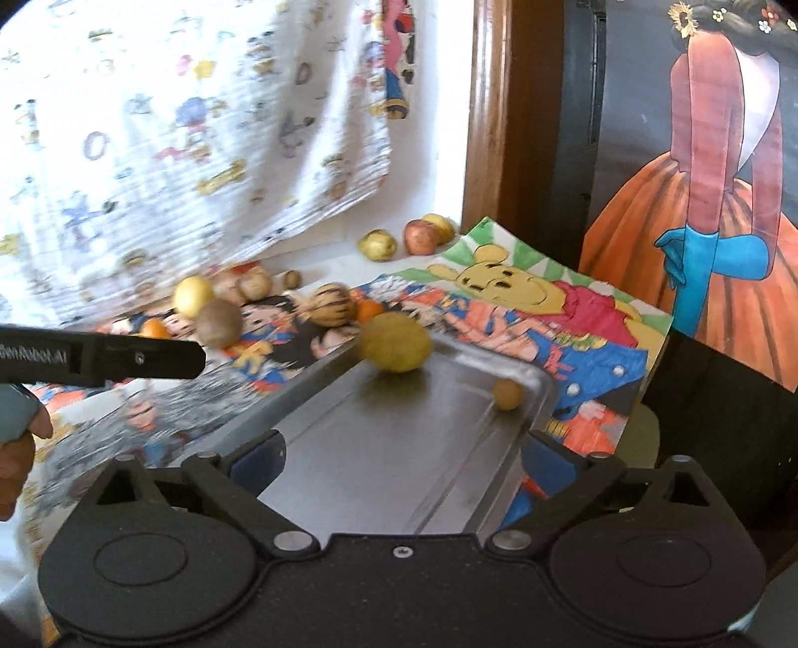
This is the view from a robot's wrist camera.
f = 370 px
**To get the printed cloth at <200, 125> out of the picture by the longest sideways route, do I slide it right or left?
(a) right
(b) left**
a

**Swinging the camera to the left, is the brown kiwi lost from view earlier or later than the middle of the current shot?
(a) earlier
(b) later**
b

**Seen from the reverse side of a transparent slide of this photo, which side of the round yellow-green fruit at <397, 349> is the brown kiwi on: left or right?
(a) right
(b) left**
a

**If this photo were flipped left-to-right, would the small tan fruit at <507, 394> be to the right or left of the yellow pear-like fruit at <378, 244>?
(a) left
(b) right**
a

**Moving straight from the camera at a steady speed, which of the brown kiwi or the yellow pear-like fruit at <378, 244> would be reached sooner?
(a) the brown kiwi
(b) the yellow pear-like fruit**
a

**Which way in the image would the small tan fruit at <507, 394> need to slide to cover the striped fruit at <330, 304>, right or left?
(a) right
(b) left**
b

